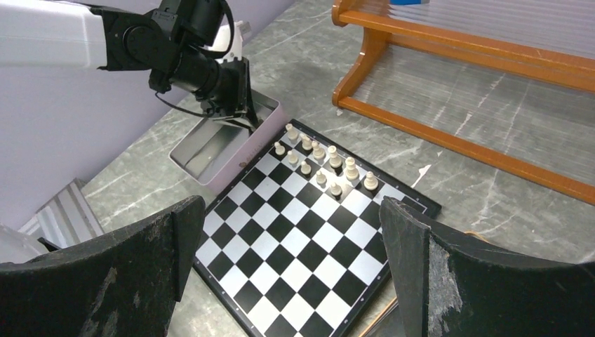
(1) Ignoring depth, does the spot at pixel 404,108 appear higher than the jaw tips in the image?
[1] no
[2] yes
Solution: [2] yes
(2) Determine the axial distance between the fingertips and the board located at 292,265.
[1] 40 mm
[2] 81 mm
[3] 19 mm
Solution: [2] 81 mm
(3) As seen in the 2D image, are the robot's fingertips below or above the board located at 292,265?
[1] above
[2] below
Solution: [1] above
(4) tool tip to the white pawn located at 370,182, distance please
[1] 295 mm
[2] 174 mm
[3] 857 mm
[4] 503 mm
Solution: [1] 295 mm
